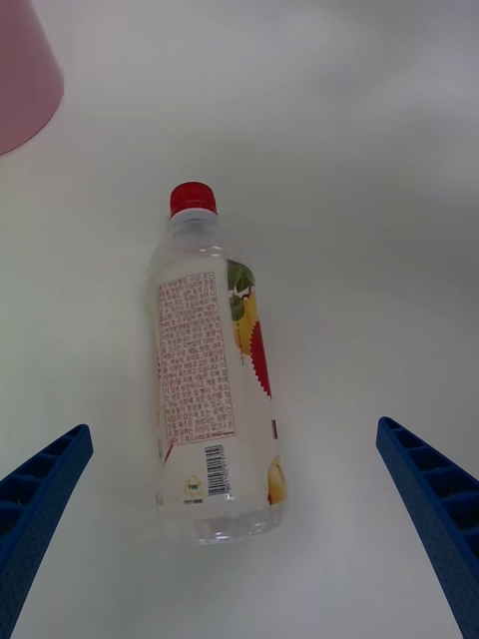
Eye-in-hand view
What depth does the camera see the point at (91, 359) at (m)?
Answer: 0.267 metres
Which of these is closer to the viewer: the point at (194, 282) or the point at (395, 133)?
Answer: the point at (194, 282)
What distance is there between the point at (91, 359) and the point at (395, 133) (m)?
Answer: 0.298 metres
what's the gap in depth from the point at (99, 573) to the point at (395, 195)
In m, please.
Answer: 0.076 metres
In the actual world, the point at (47, 406) is how far from the point at (395, 195) (m)?
Answer: 0.295 metres
How far do you reckon the point at (59, 126) is from the point at (99, 573) (m)?
Answer: 0.338 metres
What distance separates the point at (47, 406) from the camera (m)?
Answer: 0.258 metres
Estimate depth: the point at (59, 126). In m, please.
Answer: 0.332 metres
